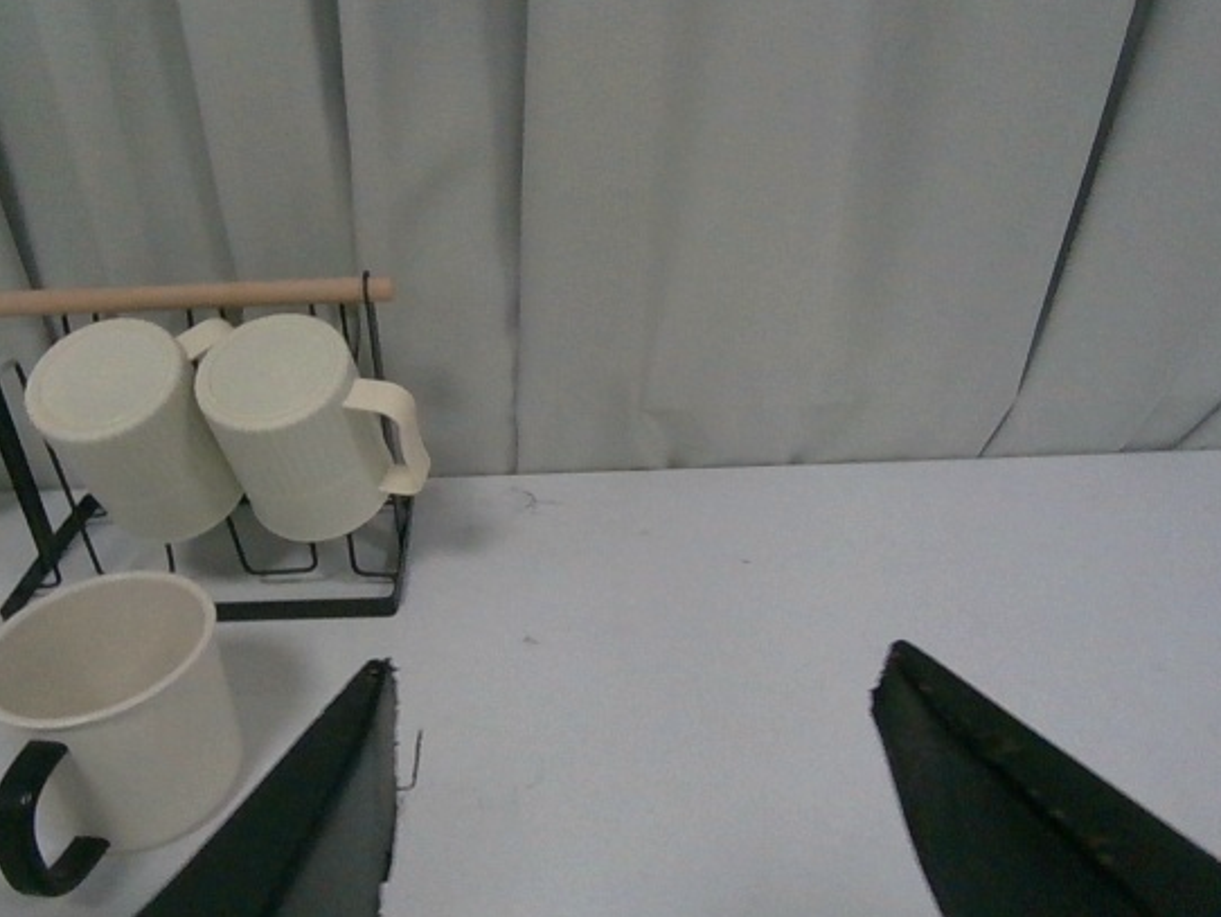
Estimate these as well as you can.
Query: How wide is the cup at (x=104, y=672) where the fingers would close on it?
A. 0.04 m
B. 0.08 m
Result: B
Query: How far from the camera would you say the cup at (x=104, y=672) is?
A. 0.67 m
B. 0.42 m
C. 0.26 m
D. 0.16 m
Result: B
